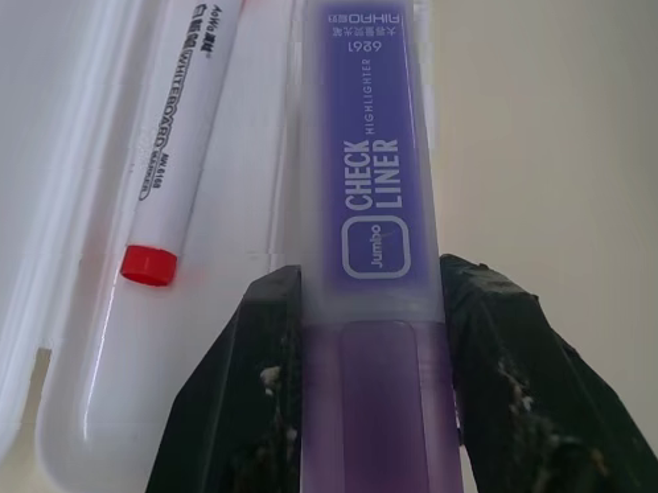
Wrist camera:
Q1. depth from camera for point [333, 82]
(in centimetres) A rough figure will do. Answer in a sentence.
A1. From the viewpoint of this photo, point [333, 82] is 11 centimetres away.

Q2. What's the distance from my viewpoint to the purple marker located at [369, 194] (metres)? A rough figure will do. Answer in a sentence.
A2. The purple marker located at [369, 194] sits 0.10 metres from the camera.

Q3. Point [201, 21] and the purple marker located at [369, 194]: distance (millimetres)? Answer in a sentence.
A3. The distance separating point [201, 21] and the purple marker located at [369, 194] is roughly 91 millimetres.

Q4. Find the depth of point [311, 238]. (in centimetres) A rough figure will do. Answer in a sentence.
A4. Looking through the camera, point [311, 238] is about 10 centimetres away.

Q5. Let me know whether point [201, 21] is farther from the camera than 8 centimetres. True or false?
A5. true

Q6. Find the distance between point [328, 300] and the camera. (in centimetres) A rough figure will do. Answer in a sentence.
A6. The estimated depth of point [328, 300] from the camera is 9 centimetres.

